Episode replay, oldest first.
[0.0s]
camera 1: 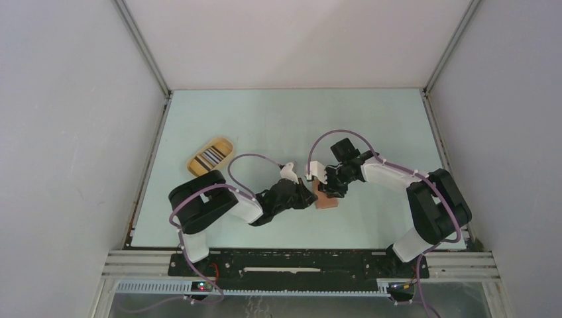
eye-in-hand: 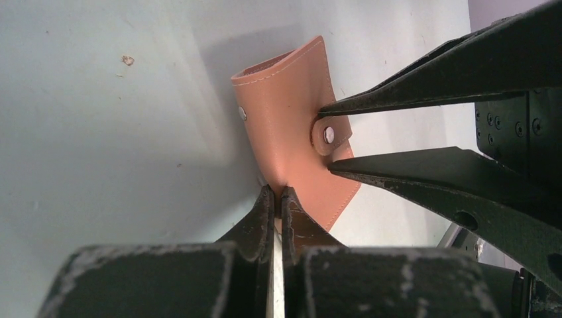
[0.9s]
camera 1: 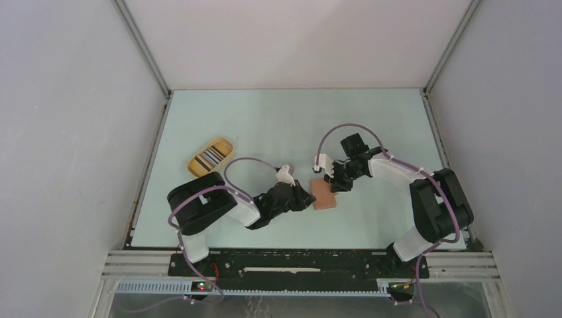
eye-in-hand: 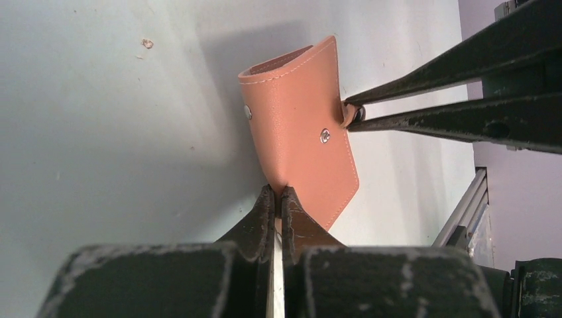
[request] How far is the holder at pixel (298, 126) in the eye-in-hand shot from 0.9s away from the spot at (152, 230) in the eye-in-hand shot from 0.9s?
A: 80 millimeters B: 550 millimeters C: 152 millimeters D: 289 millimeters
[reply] A
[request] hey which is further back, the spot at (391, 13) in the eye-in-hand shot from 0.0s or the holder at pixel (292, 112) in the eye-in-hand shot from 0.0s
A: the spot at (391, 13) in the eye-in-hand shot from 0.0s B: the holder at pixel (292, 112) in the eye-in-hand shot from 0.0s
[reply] A
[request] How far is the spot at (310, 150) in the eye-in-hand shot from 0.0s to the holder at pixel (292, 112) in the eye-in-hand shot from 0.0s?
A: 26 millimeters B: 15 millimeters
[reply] A
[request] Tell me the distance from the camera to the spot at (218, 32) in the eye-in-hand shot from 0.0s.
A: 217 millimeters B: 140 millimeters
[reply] B
